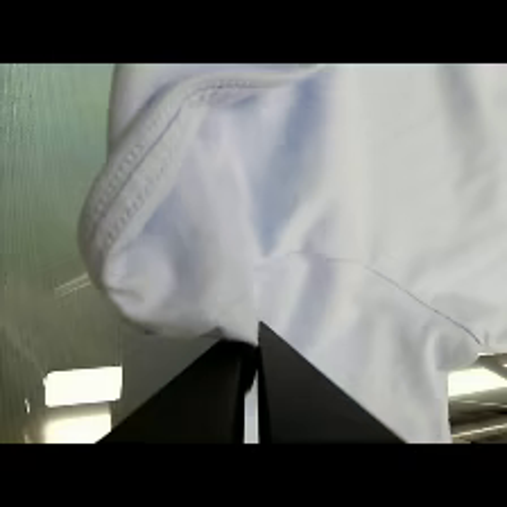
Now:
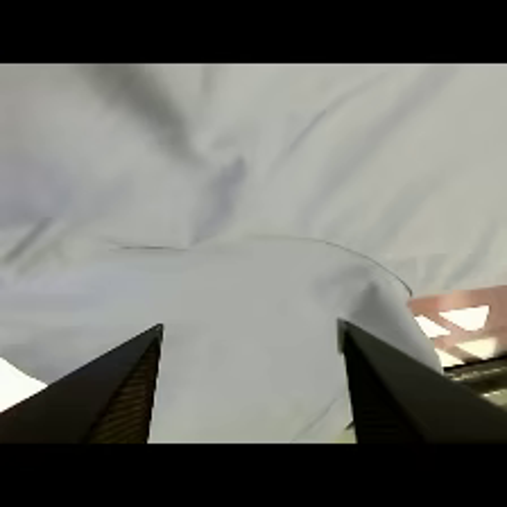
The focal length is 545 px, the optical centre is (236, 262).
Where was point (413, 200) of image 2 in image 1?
out of view
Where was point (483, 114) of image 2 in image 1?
out of view
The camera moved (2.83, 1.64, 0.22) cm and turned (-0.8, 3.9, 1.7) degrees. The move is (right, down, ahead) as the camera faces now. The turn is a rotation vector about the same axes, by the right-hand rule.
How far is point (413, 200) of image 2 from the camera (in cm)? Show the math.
Same point in image 1: out of view, so can't triangulate
Depth ≈ 26.8 cm
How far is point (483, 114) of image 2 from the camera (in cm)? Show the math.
Same point in image 1: out of view, so can't triangulate
Depth ≈ 26.8 cm
